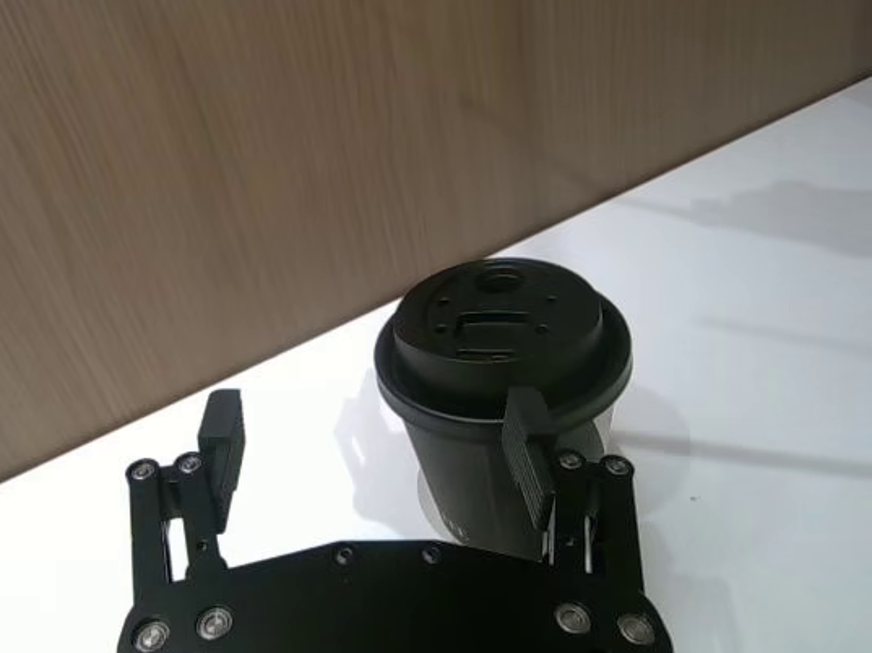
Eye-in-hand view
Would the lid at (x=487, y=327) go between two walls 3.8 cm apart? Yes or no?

no

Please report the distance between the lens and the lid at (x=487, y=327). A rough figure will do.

About 21 cm.

